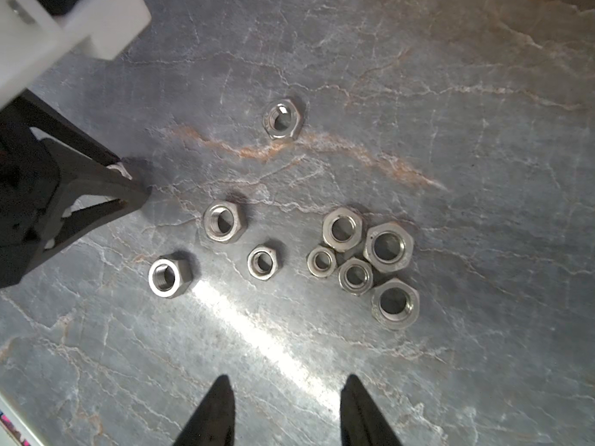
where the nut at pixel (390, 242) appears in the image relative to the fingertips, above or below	above
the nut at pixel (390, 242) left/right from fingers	right: 6 cm
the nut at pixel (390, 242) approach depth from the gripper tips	8 cm
